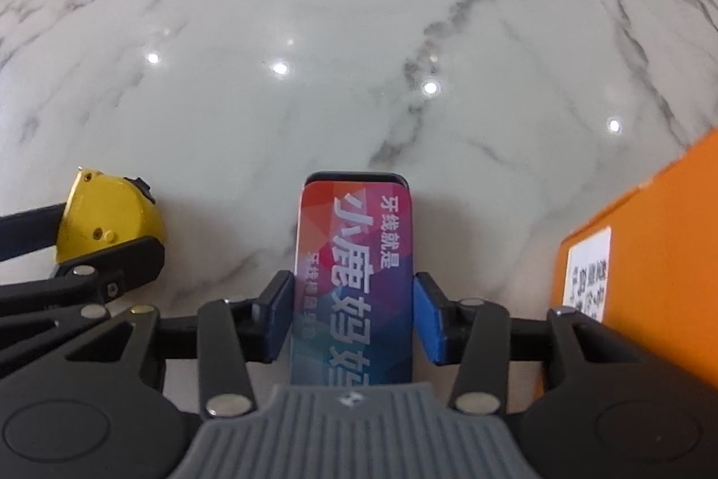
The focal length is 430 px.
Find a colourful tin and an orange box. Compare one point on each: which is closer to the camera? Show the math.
Colourful tin: pixel (353, 271), depth ≈ 13.2 cm
Orange box: pixel (673, 254), depth ≈ 8.6 cm
Depths: 8.6 < 13.2
Answer: orange box
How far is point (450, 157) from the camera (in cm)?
19.3
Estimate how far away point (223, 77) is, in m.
0.212
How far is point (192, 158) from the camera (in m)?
0.193
